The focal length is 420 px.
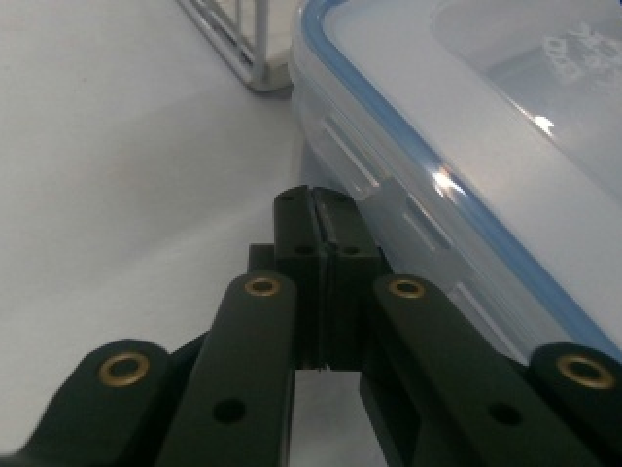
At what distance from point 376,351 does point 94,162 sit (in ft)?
0.396

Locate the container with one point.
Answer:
(502, 125)

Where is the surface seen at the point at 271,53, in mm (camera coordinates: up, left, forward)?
(69, 15, 161)

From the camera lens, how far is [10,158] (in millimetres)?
140

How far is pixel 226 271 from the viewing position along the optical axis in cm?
13.3

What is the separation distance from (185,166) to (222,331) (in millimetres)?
98

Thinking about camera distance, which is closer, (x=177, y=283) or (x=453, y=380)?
(x=453, y=380)

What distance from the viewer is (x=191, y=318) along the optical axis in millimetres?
125

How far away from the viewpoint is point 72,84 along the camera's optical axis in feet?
0.520

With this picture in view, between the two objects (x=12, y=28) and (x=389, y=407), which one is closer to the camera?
(x=389, y=407)

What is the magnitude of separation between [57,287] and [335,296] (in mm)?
91

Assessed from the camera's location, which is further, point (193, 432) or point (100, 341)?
point (100, 341)

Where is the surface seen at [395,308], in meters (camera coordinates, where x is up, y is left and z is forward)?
(-0.012, -0.014, 0.071)

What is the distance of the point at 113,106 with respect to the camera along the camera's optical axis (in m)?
0.156

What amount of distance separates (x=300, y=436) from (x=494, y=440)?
0.078 meters

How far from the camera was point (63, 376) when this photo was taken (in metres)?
0.113

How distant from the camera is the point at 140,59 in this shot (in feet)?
0.554

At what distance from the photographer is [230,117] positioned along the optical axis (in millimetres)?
161
